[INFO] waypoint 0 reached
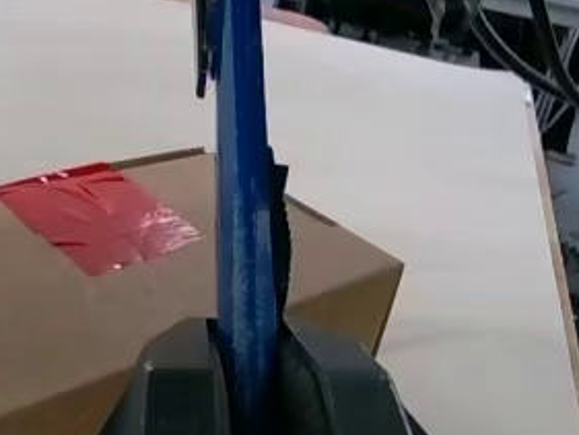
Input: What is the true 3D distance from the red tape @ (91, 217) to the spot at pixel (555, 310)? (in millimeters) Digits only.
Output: 226
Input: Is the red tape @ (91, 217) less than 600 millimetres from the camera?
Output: Yes.
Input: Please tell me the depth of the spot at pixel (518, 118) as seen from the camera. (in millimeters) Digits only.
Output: 631
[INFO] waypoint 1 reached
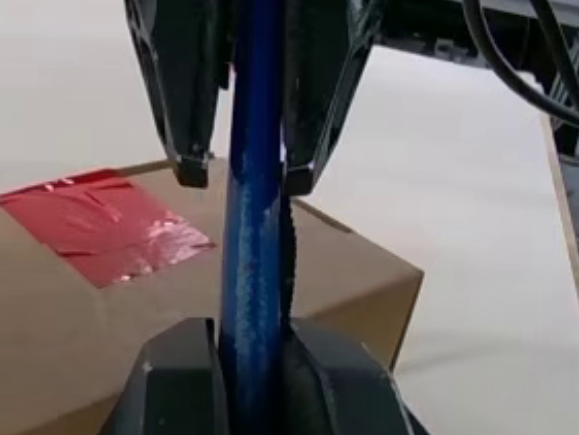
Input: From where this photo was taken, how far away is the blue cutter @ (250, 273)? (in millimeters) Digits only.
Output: 91
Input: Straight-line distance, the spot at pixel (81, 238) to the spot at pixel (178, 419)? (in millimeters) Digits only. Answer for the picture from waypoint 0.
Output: 154
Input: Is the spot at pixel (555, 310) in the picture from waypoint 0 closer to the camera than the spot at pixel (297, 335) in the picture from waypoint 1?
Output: No.
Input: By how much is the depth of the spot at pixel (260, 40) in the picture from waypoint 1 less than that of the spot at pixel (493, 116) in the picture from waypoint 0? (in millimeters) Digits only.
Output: 518
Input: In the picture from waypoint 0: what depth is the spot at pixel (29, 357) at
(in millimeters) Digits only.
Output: 163
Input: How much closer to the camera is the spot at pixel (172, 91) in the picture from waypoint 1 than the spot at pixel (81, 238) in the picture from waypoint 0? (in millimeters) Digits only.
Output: 106
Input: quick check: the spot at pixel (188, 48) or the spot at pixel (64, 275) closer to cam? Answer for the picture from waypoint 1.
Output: spot at pixel (188, 48)
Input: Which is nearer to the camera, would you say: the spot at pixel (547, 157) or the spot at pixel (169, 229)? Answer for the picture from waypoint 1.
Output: spot at pixel (169, 229)
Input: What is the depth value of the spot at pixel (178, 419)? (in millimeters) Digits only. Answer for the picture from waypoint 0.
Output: 66
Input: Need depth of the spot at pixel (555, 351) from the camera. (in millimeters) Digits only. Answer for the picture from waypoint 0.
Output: 336
